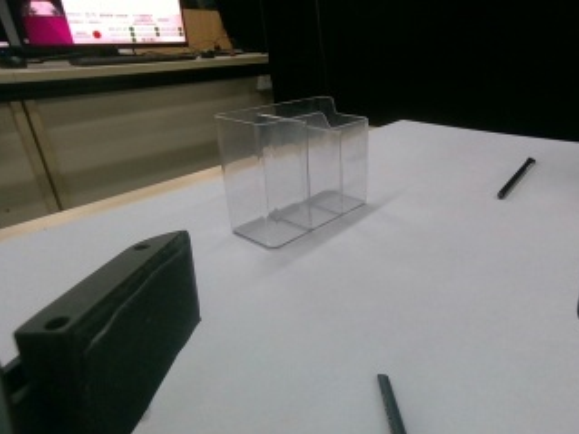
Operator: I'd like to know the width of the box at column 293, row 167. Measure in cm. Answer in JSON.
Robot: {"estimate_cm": 13.3}
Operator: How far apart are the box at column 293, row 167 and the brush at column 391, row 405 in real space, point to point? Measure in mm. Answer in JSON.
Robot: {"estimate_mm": 189}
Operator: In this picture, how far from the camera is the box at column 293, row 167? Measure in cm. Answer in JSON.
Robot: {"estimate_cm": 30.5}
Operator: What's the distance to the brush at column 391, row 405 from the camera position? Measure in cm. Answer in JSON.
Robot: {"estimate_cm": 17.7}
